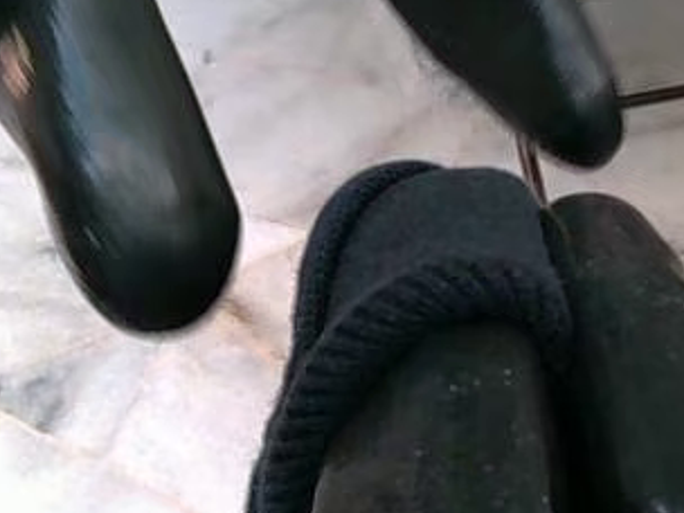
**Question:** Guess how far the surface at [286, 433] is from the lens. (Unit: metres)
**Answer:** Roughly 0.068 m

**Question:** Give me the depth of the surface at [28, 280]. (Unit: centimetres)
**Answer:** Roughly 101.2 cm

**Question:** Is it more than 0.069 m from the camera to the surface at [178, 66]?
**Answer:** Yep

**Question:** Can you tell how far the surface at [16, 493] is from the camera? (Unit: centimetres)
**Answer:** Roughly 88.4 cm

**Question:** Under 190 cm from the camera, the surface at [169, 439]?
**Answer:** Yep

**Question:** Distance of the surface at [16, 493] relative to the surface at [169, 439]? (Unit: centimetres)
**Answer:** Roughly 15.0 cm

